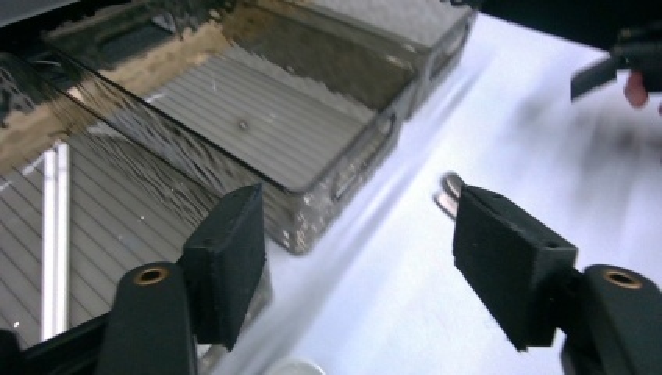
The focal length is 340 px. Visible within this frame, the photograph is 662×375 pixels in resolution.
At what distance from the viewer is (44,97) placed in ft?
0.899

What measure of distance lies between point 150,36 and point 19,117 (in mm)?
133

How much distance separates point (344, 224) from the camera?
263mm

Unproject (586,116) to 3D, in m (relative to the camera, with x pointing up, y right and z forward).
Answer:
(0.076, 0.271, 0.357)

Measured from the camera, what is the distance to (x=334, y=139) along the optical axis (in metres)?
0.315

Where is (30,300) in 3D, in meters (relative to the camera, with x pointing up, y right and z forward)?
(-0.072, -0.192, 0.215)

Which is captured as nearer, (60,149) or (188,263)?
(188,263)

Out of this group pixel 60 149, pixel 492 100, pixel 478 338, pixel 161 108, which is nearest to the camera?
pixel 478 338

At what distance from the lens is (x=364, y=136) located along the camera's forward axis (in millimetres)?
217

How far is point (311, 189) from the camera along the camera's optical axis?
189mm

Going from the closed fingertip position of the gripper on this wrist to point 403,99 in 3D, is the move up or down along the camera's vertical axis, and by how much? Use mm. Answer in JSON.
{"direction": "up", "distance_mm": 73}

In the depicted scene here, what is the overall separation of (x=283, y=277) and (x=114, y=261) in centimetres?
11.7

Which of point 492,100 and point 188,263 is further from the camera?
point 492,100

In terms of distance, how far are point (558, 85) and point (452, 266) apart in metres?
0.287

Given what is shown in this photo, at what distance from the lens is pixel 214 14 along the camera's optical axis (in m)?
0.367

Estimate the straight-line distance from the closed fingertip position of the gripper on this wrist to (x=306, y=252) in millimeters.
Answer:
142

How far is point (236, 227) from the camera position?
76 millimetres

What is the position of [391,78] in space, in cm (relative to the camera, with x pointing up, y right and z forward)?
(8.9, 4.9, 27.6)

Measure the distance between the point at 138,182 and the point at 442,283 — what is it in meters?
0.249

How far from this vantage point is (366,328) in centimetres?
21.7

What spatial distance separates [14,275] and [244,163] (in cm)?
17.8

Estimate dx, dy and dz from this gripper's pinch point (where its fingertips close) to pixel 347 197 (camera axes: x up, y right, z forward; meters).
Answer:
(0.000, 0.003, 0.149)

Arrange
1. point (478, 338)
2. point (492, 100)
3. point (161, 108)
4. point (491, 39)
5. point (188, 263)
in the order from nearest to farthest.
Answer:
point (188, 263)
point (478, 338)
point (161, 108)
point (492, 100)
point (491, 39)

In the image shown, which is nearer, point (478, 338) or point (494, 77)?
point (478, 338)

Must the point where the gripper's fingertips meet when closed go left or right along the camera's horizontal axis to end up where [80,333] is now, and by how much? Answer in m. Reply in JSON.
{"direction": "left", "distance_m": 0.053}

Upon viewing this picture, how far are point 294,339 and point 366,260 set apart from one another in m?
0.073

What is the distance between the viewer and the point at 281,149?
30.5 centimetres
